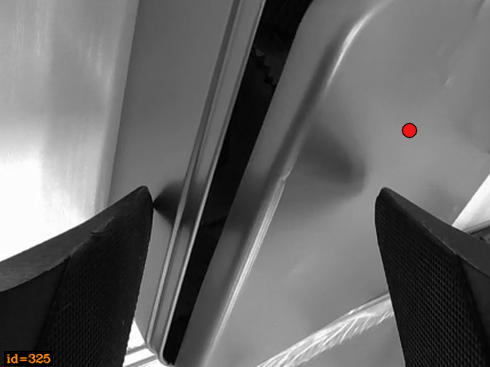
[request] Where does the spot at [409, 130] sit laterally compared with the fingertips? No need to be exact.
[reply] right: 0.05 m
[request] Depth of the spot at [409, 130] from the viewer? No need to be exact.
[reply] about 0.15 m
